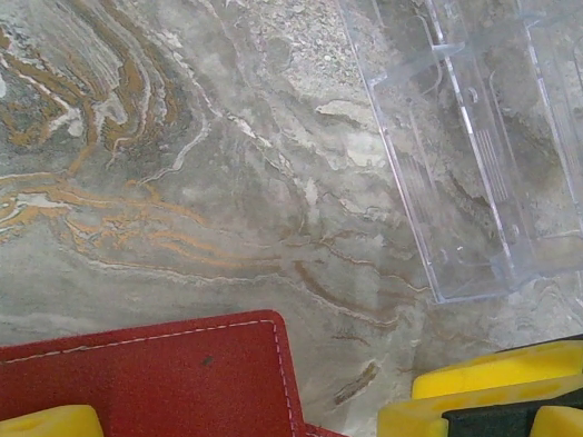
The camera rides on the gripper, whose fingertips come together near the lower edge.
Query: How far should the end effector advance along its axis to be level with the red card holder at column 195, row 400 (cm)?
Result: approximately 1.4 centimetres
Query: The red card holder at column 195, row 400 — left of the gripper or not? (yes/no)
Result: yes
